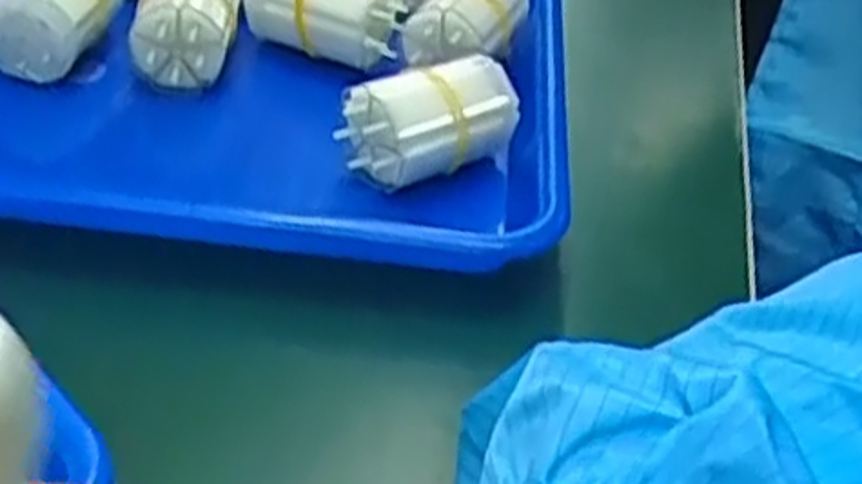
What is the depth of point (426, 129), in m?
0.44
